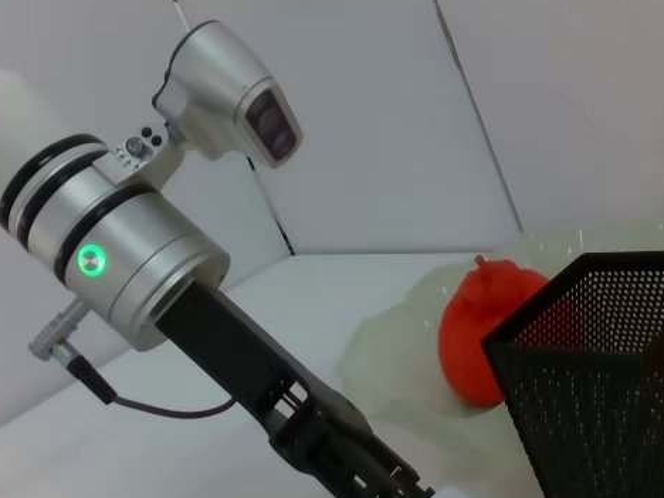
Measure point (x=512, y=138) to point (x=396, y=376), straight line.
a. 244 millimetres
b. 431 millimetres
a

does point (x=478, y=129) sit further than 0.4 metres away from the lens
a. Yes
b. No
a

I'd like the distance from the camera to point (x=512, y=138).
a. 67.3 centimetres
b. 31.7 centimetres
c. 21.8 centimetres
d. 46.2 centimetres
a

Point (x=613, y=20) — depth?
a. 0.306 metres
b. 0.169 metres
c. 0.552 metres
c

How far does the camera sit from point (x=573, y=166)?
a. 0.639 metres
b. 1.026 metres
a

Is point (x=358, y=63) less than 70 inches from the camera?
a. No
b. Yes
b

